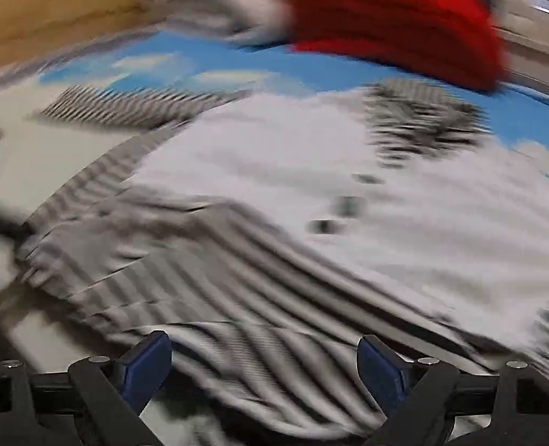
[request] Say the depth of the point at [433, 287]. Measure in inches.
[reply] 11.1
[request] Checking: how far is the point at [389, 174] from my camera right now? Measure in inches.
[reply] 16.3
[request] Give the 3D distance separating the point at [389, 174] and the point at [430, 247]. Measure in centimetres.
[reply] 11.8
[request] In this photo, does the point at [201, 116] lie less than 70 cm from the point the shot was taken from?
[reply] yes
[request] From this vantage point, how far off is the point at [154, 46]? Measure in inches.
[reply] 40.6
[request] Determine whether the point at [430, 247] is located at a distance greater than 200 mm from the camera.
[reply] yes
